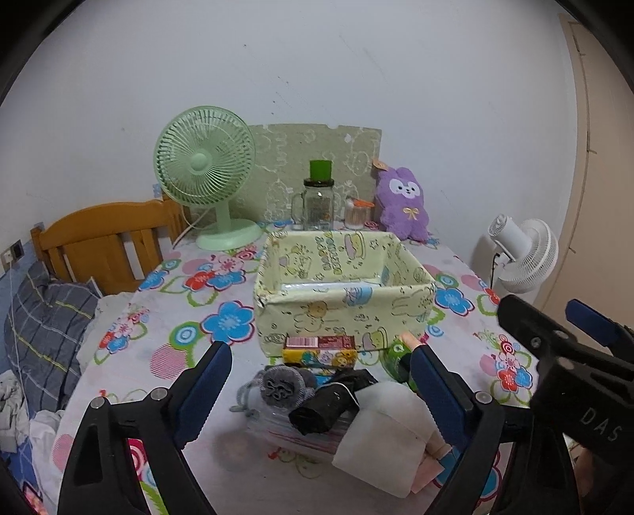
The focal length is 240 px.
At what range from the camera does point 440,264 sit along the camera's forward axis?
1.608 ft

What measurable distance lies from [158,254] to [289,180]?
0.489 meters

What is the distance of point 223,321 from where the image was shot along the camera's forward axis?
1.078 feet

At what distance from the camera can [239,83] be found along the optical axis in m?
0.471

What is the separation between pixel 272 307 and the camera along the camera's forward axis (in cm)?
23.0

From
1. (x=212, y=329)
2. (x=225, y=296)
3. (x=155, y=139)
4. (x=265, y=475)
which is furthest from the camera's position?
(x=155, y=139)

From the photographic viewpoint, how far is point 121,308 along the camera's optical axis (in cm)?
45.6

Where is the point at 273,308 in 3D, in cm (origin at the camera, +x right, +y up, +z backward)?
(-4.4, -3.0, -23.0)

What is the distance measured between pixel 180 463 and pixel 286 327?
20.7 cm

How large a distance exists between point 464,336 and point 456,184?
1.935 feet

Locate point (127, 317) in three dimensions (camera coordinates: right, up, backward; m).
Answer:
(-0.317, -0.066, -0.307)

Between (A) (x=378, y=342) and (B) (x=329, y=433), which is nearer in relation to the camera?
(B) (x=329, y=433)

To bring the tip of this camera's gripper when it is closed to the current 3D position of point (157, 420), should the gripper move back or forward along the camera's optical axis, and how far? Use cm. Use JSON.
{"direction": "back", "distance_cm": 7.8}

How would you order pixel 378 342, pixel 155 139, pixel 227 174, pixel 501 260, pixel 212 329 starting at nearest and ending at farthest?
1. pixel 378 342
2. pixel 212 329
3. pixel 227 174
4. pixel 155 139
5. pixel 501 260

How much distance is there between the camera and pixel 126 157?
509mm

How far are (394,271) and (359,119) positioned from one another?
478 millimetres

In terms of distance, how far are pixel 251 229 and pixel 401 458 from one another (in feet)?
1.824

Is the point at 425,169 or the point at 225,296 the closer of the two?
the point at 225,296

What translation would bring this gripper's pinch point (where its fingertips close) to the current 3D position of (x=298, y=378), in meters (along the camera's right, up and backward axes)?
(-0.019, -0.056, -0.075)

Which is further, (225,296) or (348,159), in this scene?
(348,159)

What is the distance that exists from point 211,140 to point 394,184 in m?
0.454

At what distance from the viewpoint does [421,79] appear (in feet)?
1.602

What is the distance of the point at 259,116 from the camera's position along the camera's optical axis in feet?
1.747

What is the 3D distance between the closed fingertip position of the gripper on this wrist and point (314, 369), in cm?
12.4

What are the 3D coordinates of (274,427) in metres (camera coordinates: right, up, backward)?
(-0.041, -0.136, -0.188)

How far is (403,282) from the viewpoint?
0.312m

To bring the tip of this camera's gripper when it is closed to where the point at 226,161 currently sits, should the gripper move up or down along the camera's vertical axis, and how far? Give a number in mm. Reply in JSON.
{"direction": "up", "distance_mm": 252}
